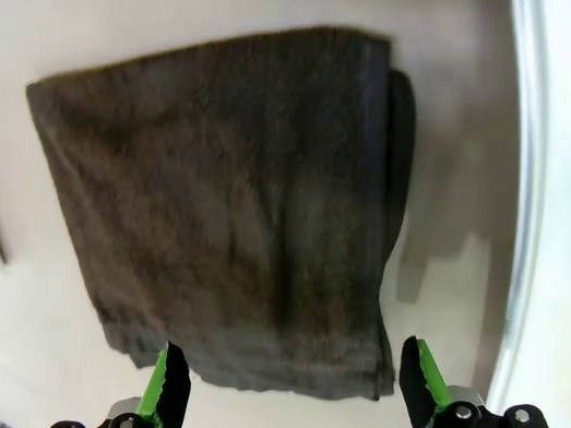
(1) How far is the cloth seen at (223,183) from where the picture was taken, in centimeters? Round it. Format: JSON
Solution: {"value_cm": 15}
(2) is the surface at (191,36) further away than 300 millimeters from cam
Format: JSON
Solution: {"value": false}
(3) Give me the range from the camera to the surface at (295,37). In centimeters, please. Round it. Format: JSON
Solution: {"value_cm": 12}
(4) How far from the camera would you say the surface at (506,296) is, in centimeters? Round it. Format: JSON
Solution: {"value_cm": 14}
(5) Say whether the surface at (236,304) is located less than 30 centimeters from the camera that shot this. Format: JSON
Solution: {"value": true}
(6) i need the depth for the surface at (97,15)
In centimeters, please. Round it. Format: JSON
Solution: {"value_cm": 14}
